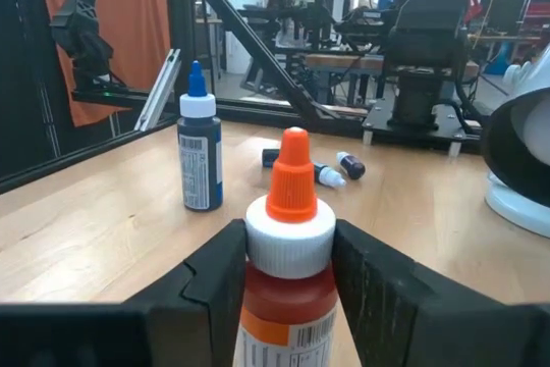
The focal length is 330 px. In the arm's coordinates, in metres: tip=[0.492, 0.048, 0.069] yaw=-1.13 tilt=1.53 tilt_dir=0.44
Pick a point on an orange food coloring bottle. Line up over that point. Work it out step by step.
Orange food coloring bottle: at (287, 305)
Spot straight below the gripper: (294, 240)
Error right in the picture ≈ -0.003 m
Error up in the picture ≈ -0.021 m
Picture right, in the arm's axes = (cos(yaw), sin(yaw)) = (cos(-1.13), sin(-1.13)) = (0.427, -0.904)
Picture up, in the arm's axes = (-sin(yaw), cos(yaw)) = (0.904, 0.427)
Move = error right × picture right + error up × picture up = -0.003 × (0.427, -0.904) + (-0.021) × (0.904, 0.427) = (-0.020, -0.006) m
Goal = tip + move = (0.492, 0.048) + (-0.020, -0.006) = (0.472, 0.042) m
Length of the move = √((-0.020)² + (-0.006)²) = 0.021 m
Lined up to begin with (within 0.02 m)? 0.021 ≥ 0.02, so no
